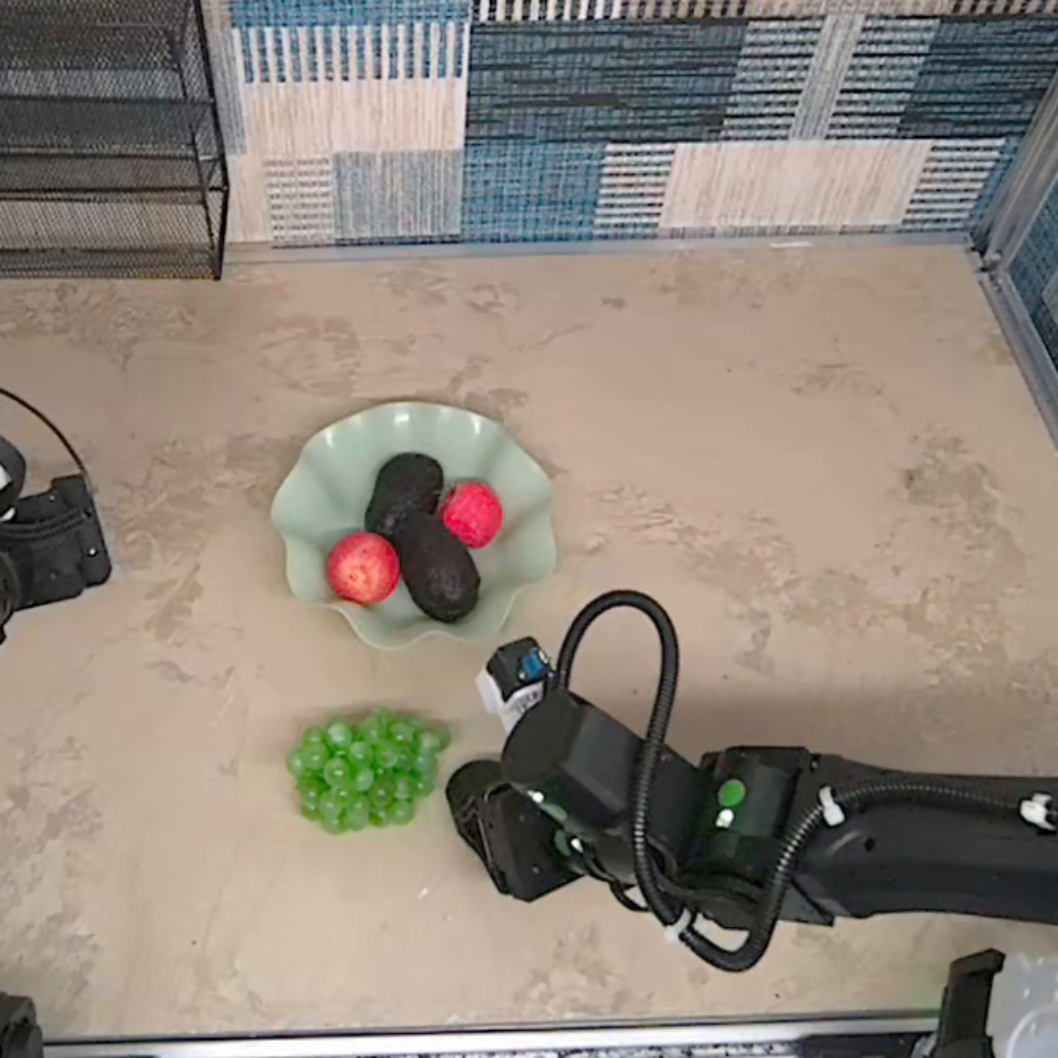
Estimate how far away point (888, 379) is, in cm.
112.8
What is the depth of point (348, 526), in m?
1.01
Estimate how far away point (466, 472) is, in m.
1.02
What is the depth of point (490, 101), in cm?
114.2
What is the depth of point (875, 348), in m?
1.15
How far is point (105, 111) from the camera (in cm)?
114.4
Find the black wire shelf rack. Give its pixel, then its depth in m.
(33, 97), 1.123 m
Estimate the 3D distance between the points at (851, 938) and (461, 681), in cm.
31.9
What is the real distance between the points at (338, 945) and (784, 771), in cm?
36.7
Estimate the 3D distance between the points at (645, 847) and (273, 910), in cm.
31.2
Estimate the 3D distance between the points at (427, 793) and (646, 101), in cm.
66.8
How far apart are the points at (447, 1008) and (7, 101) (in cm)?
84.9
